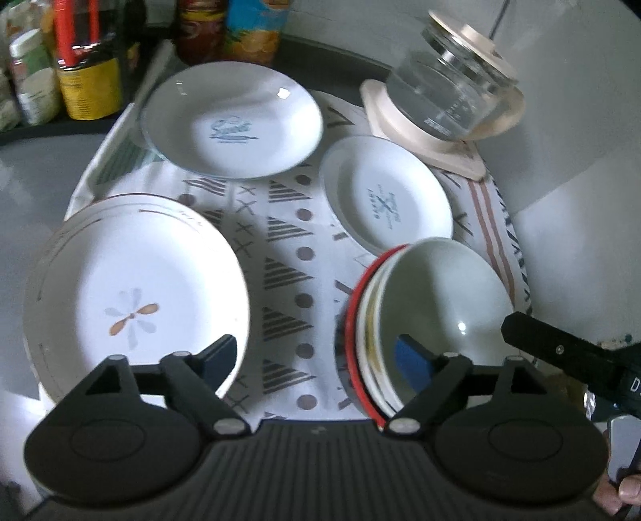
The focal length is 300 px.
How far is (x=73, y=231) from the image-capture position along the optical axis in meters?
0.197

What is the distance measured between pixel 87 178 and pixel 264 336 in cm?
23.6

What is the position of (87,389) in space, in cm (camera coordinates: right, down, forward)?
(-6.9, 3.7, 6.4)

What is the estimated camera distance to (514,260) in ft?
1.372

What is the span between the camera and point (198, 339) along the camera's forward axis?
8.86 inches

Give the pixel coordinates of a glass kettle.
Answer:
[453, 92]

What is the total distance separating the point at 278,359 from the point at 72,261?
20.9cm

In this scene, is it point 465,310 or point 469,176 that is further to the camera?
point 469,176

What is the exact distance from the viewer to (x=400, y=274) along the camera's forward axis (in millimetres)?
228

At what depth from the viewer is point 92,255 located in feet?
0.696

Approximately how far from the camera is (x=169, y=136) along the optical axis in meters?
0.275

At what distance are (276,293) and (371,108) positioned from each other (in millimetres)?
309

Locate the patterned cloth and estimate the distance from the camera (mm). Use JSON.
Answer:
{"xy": [281, 241], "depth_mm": 288}

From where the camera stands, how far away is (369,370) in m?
0.179

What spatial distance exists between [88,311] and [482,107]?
49.8 centimetres

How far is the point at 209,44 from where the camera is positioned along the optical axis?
1.005 feet

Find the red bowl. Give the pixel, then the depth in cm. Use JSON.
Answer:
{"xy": [355, 309], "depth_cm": 20.4}

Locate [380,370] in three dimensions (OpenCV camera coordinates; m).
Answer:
(0.038, 0.062, 0.169)

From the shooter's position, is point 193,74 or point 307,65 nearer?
point 193,74

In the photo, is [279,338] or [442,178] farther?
[442,178]

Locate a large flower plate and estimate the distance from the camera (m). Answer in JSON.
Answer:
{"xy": [132, 297], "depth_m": 0.219}
